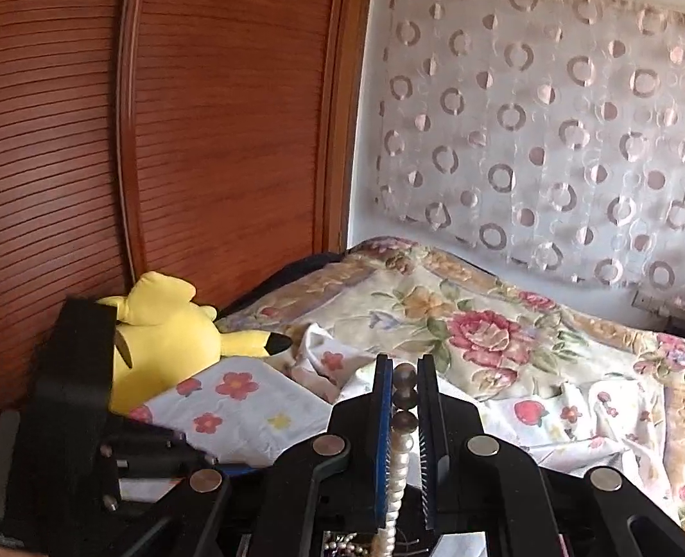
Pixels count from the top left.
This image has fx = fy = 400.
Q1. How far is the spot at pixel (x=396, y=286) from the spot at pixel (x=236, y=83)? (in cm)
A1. 77.1

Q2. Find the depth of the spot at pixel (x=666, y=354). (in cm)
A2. 90.8

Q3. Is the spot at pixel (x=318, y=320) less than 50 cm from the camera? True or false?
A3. False

